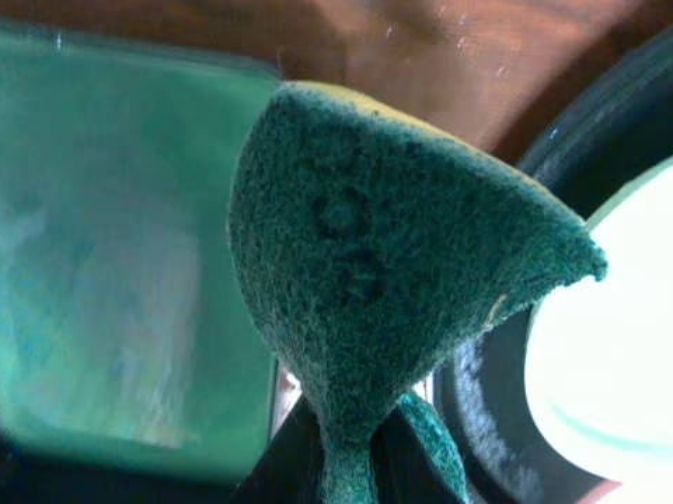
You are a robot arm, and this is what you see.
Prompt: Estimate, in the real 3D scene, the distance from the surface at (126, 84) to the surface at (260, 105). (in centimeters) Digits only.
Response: 5.8

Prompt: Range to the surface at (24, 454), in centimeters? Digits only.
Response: 29.4

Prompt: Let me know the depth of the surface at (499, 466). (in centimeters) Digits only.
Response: 26.9

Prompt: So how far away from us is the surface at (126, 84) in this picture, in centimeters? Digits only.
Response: 19.7

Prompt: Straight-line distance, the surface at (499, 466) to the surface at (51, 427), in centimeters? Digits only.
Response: 27.8

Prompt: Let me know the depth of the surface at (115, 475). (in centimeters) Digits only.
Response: 29.6

